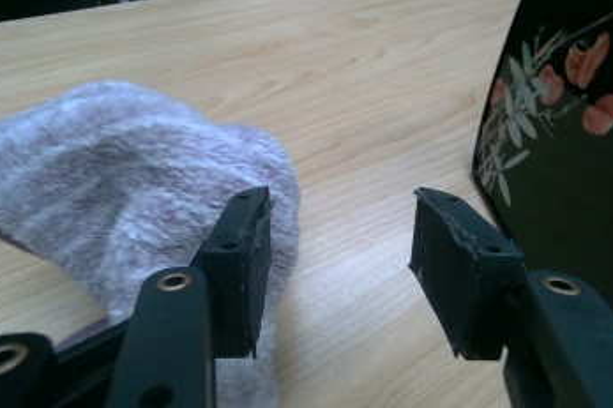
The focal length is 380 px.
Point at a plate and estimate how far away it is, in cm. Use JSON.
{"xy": [594, 133], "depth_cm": 14.7}
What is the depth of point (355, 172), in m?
0.24
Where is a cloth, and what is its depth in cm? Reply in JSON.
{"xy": [110, 181], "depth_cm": 12.3}
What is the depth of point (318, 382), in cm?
15.2
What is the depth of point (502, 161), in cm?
20.7
